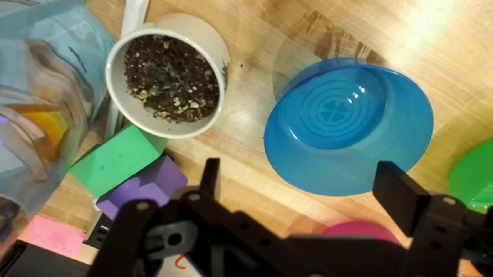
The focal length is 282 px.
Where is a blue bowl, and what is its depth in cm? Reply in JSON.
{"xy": [347, 165], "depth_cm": 27.3}
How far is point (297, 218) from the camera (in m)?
0.341
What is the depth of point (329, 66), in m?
0.196
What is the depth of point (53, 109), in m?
0.170
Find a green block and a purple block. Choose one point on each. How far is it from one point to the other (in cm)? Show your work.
Green block: pixel (117, 159), depth ≈ 24.6 cm
Purple block: pixel (144, 185), depth ≈ 25.2 cm
Offset across the image ≈ 3.1 cm
Depth offset = 25.2 - 24.6 = 0.6 cm
Distance = √(offset across the image² + depth offset²) = √(3.1² + 0.6²) = 3.2 cm
